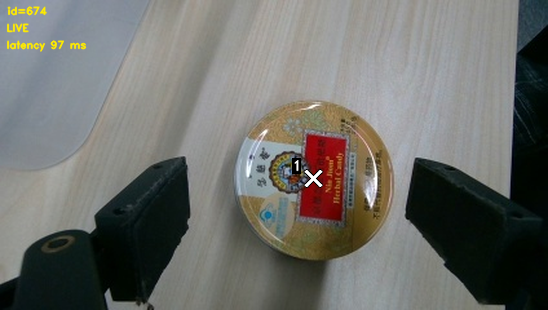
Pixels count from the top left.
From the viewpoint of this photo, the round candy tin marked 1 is 4.8 inches away.
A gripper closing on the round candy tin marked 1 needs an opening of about 2.7 inches.
